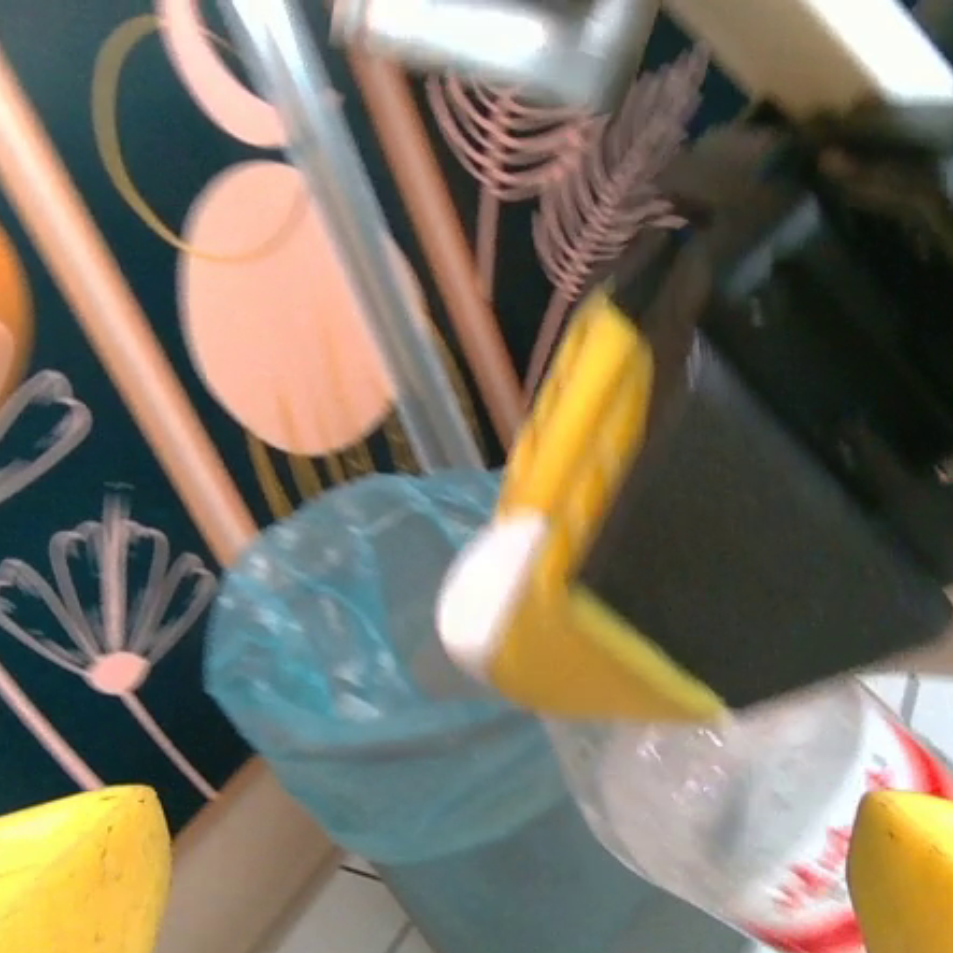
Along the gripper's own axes, the red-and-white label is offset from the fingertips by 2.5 inches to the right, 3.1 inches down and 2.1 inches forward.
